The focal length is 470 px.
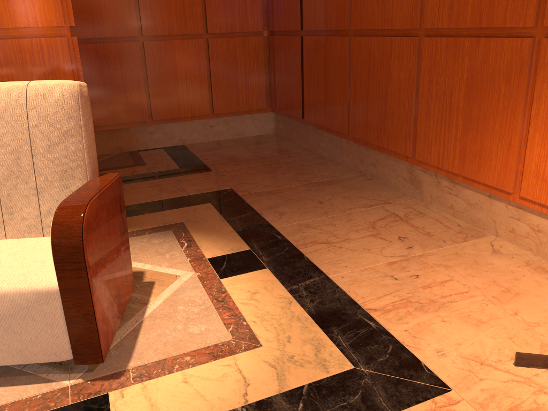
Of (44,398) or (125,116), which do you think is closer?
(44,398)

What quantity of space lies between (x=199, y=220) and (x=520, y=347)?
1.88m

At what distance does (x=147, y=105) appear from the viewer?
4.67m

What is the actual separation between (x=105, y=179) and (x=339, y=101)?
2360mm

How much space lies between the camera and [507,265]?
2293 millimetres

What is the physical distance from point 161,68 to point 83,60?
2.31 ft

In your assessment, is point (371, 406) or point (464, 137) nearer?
point (371, 406)

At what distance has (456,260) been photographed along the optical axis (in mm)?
2358

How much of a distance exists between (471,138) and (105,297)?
2.02 metres

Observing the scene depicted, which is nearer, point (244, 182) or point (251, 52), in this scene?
point (244, 182)

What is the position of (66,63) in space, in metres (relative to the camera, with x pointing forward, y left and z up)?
(2.32, 1.01, 0.60)

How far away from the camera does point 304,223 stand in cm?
287

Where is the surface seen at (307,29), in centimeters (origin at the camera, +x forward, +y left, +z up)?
(413, -29, 137)

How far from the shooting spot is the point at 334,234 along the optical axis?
270 centimetres

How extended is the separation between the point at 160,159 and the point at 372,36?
7.23ft

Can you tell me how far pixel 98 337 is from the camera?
5.33 ft

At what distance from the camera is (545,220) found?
231cm

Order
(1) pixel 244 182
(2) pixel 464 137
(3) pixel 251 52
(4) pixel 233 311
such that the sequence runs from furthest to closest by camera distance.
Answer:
(3) pixel 251 52 → (1) pixel 244 182 → (2) pixel 464 137 → (4) pixel 233 311

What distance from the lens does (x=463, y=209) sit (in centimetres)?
280

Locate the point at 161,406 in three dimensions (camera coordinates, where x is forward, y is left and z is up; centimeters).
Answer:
(151, 36, -70)

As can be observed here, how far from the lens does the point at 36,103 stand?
71.3 inches

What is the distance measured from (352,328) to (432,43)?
1.76 m

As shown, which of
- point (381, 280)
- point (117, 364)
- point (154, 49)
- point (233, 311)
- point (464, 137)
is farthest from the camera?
point (154, 49)
